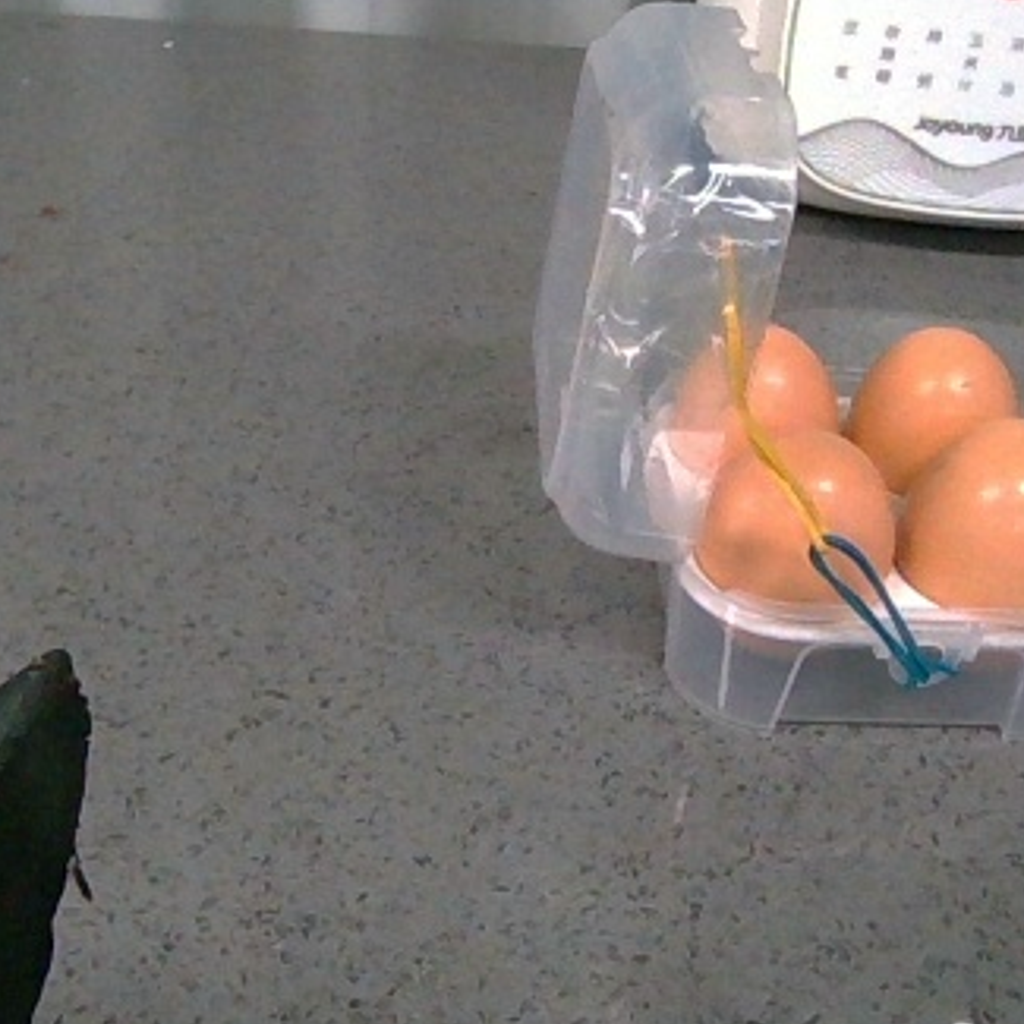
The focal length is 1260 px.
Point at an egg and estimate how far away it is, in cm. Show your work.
Pixel: (1000, 527)
Edge pixels: (997, 605), (1004, 419)
Size in pixels = sqrt((1004 - 997)**2 + (605 - 419)**2) = 186 px
True size ~ 4.1 cm
Distance = focal length * true size / size in pixels = 1260 * 4.1 / 186 = 27.8 cm
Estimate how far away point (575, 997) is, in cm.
22.2
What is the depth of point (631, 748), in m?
0.272
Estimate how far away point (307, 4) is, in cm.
74.3
